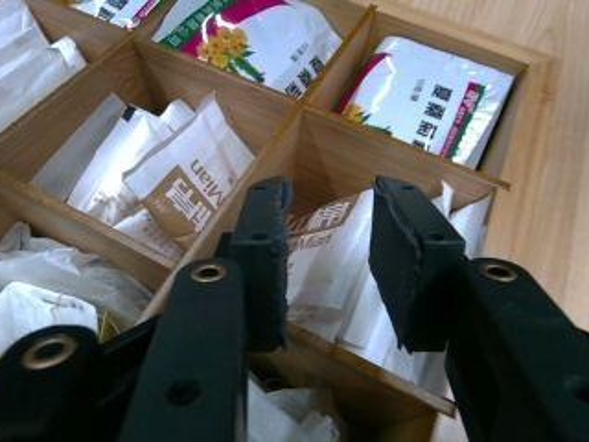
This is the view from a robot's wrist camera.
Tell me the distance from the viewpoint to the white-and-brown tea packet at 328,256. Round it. Roughly 0.12 m
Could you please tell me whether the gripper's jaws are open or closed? They are open.
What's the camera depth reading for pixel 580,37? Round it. Roughly 0.31 m
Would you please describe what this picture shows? A black two-jawed gripper is held over a divided wooden box whose compartments contain white-and-brown packets and shiny, colorful packets.
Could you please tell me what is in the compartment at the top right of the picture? A shiny white packet with dark lettering
